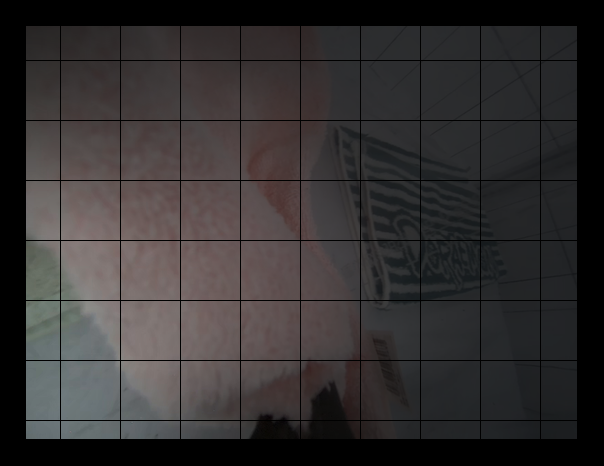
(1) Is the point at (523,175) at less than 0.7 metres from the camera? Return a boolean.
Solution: True
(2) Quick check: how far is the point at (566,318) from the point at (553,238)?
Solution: 0.134 metres
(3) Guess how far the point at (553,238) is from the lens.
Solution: 0.413 metres
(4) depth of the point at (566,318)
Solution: 0.358 metres
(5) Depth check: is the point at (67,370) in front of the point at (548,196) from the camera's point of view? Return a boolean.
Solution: True
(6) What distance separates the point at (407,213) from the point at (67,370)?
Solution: 0.291 metres
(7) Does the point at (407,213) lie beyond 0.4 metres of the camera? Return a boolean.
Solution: False
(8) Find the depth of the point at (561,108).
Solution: 0.379 metres
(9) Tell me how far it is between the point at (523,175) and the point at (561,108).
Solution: 0.136 metres
